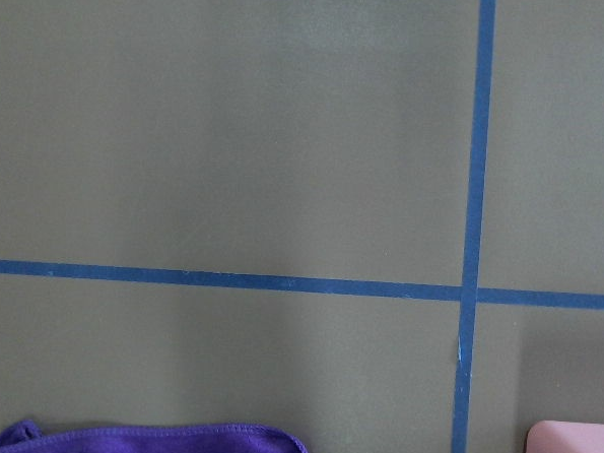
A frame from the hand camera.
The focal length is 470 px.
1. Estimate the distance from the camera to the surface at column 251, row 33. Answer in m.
0.319
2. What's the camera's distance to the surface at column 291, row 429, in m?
0.324
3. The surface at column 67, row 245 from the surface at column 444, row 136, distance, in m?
0.271
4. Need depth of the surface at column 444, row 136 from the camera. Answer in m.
0.314
